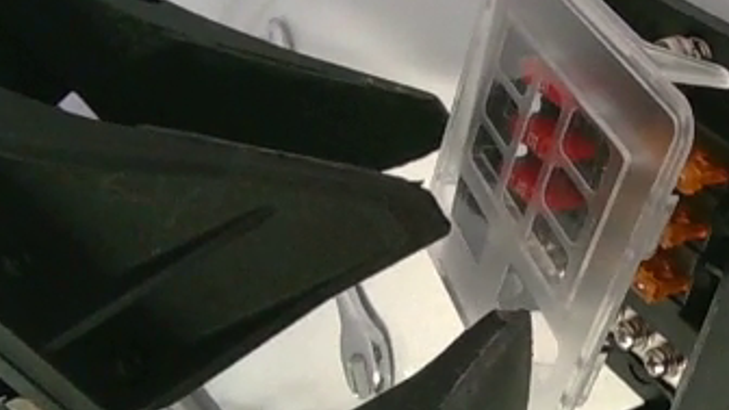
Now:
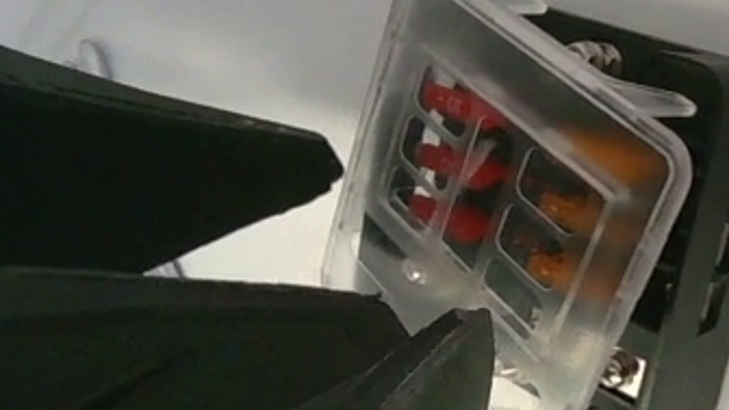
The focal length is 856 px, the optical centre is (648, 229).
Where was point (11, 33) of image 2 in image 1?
[220, 7]
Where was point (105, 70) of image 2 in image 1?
[288, 45]
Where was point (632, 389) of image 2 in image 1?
moved
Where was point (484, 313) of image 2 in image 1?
moved
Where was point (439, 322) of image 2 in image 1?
on the gripper
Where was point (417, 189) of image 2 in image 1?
moved
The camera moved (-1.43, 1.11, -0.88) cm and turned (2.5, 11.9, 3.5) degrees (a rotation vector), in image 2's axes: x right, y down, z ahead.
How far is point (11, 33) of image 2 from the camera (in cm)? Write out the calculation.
In image 1: (220, 7)
Lens distortion: too large to triangulate
Depth ~ 38.5 cm
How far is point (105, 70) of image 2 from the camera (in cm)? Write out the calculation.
In image 1: (288, 45)
Lens distortion: too large to triangulate
Depth ~ 33.5 cm
